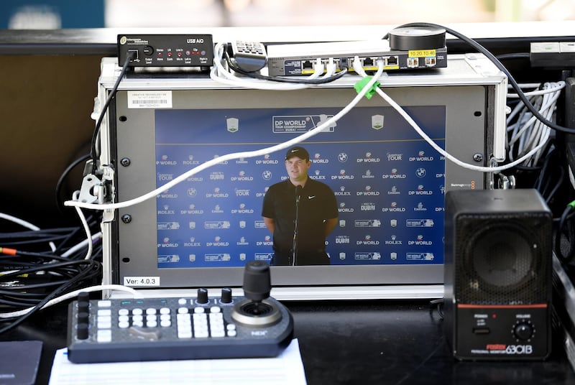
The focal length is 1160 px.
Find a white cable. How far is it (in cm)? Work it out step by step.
Position in the image: (236, 154)
Edge pixels: (66, 205), (381, 74)
Size in the image = sqrt((381 - 66)^2 + (205 - 74)^2) = 341 px
Real size ≈ 41.8 cm
Depth = focal length * real size / size in the image = 1160 * 41.8 / 341 = 142.2 cm
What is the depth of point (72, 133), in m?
1.668
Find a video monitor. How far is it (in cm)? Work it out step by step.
Position in the image: (338, 156)
Edge pixels: (116, 196), (487, 161)
Size in the image = sqrt((487 - 116)^2 + (196 - 161)^2) = 373 px
Real size ≈ 47.1 cm
Depth = focal length * real size / size in the image = 1160 * 47.1 / 373 = 146.5 cm
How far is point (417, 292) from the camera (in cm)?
148.8
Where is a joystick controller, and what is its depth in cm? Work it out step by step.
Position in the image: (182, 325)
Edge pixels: (67, 334), (290, 314)
Size in the image = sqrt((290 - 67)^2 + (334 - 314)^2) = 224 px
Real size ≈ 25.7 cm
Depth = focal length * real size / size in the image = 1160 * 25.7 / 224 = 133.1 cm
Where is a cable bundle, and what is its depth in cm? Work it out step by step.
Position in the image: (530, 123)
Edge pixels: (512, 159), (549, 82)
Size in the image = sqrt((549 - 512)^2 + (159 - 82)^2) = 85 px
Real size ≈ 11.9 cm
Depth = focal length * real size / size in the image = 1160 * 11.9 / 85 = 162.4 cm
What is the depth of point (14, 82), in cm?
163.7
